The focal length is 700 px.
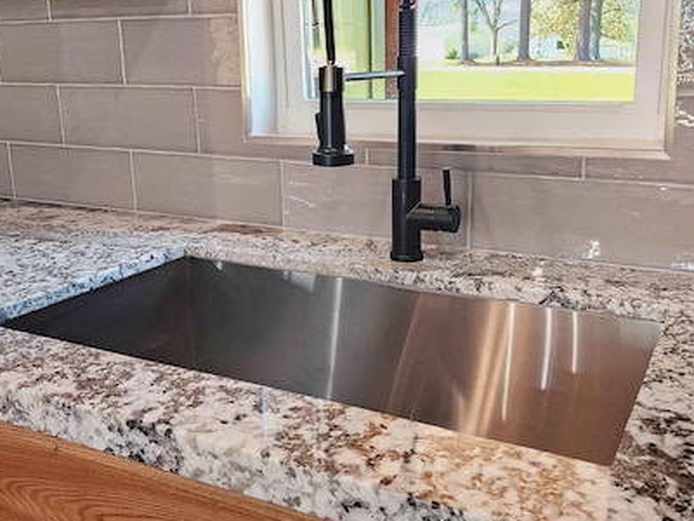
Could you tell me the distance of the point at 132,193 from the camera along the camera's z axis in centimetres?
136

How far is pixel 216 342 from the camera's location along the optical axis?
3.73 ft

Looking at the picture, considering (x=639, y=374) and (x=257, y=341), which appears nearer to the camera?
(x=639, y=374)

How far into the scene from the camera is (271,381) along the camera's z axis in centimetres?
108

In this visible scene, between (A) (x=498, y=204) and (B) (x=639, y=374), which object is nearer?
(B) (x=639, y=374)

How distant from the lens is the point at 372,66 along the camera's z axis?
1.21m

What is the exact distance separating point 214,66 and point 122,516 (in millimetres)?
782

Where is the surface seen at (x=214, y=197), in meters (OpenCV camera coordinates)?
(-0.24, -0.11, 1.27)

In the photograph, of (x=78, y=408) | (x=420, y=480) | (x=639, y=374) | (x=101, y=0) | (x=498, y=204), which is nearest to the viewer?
(x=420, y=480)

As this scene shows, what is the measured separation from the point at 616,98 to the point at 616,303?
0.34 metres

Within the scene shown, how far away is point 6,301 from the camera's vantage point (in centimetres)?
87

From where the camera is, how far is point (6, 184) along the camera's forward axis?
152 centimetres

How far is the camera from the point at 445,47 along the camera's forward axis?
1.12 metres

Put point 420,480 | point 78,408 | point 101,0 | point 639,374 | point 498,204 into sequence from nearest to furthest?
point 420,480, point 78,408, point 639,374, point 498,204, point 101,0

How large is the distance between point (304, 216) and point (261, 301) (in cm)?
18

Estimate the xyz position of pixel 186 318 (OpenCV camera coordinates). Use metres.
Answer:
(-0.25, 0.09, 1.14)

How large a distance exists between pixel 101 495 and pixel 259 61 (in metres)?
0.77

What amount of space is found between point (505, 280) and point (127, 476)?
51 cm

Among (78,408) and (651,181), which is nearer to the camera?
(78,408)

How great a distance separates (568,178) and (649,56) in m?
0.20

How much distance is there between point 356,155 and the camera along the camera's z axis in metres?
1.11

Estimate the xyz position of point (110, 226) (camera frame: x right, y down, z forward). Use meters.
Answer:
(-0.41, -0.06, 1.26)

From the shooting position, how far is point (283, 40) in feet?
3.98
